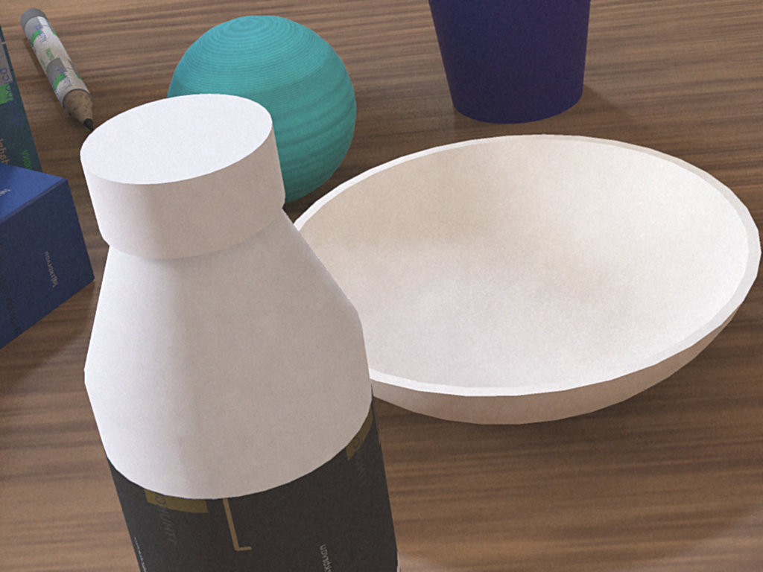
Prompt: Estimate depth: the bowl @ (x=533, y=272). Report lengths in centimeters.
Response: 40.4 centimetres.

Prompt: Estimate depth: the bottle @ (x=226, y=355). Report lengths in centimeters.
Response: 21.4 centimetres.

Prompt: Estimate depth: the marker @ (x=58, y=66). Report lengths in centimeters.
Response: 56.0 centimetres.

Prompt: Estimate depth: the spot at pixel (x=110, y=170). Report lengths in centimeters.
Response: 20.7 centimetres.

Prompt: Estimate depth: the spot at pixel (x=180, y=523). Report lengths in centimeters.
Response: 22.8 centimetres.

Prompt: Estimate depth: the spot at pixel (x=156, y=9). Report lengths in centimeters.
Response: 63.6 centimetres.

